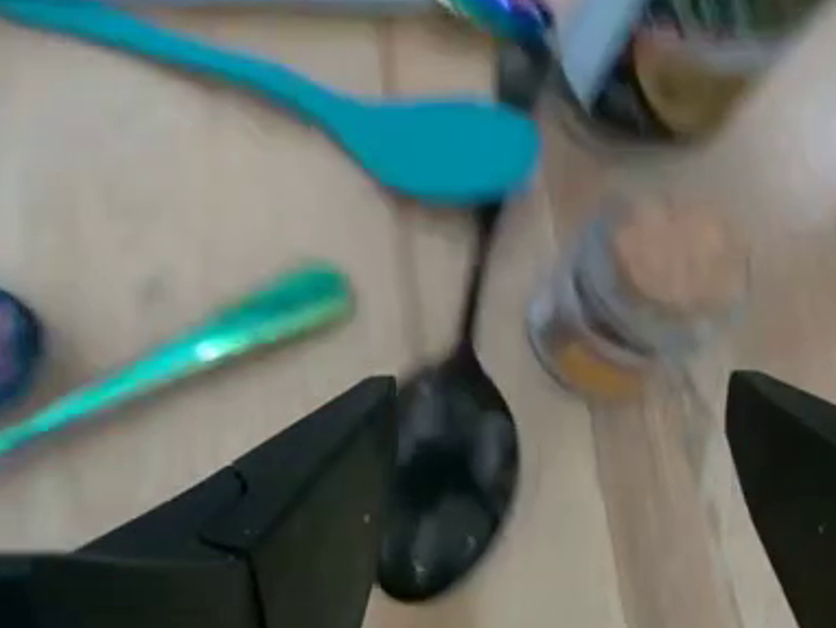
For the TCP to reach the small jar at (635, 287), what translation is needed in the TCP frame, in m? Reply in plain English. Head 0.019 m right, 0.004 m up and 0.037 m forward.
